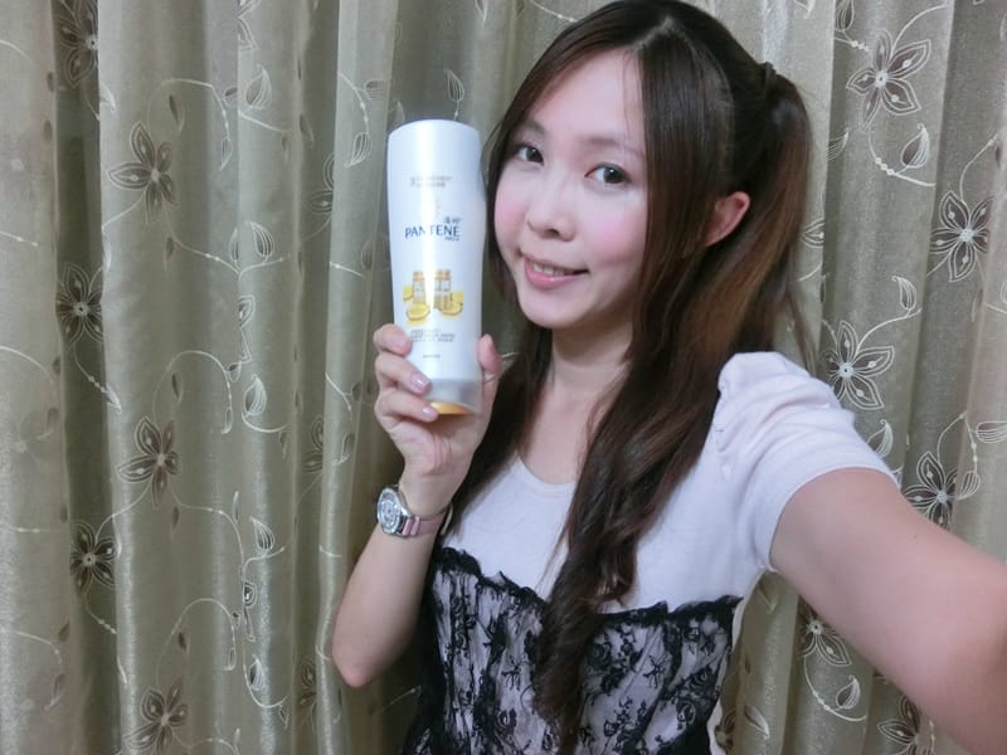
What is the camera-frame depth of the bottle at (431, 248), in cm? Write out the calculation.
Opposite edges: (433, 119), (445, 413)
Physical size across the view ≈ 20.7 cm
Size in the image = √((445 − 433)² + (413 − 119)²) = 294 px
Focal length ≈ 700 px
Depth = focal length × physical size / size in the image = 700 × 20.7 / 294 = 49.3 cm
